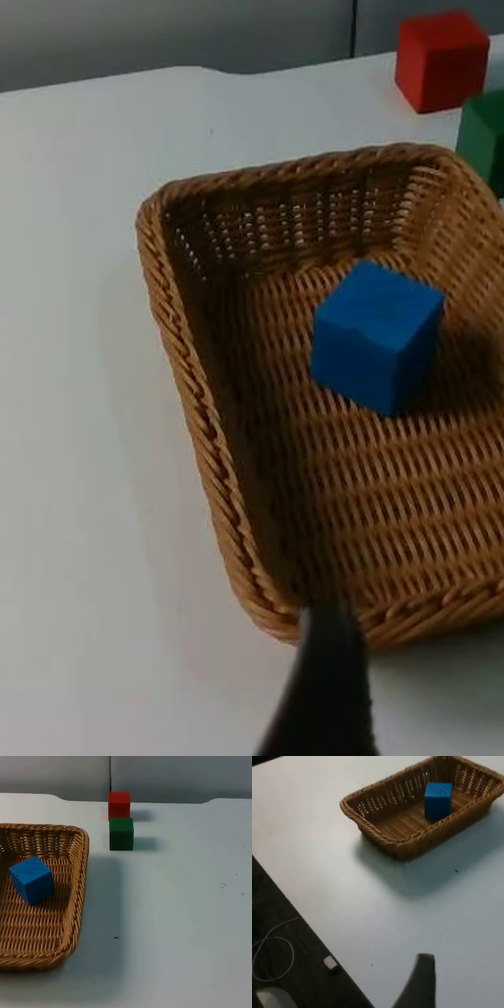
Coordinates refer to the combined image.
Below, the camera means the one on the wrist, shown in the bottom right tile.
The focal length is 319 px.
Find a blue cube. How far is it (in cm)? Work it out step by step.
Pixel: (438, 800)
Opposite edges: (425, 801), (451, 802)
Size in the image = √((451 − 425)² + (802 − 801)²) = 26 px
True size ≈ 5.0 cm
Depth = focal length × true size ÷ size in the image = 319 × 5.0 ÷ 26 = 61.3 cm
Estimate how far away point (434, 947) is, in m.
0.455
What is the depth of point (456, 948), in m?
0.452
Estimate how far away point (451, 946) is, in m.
0.455
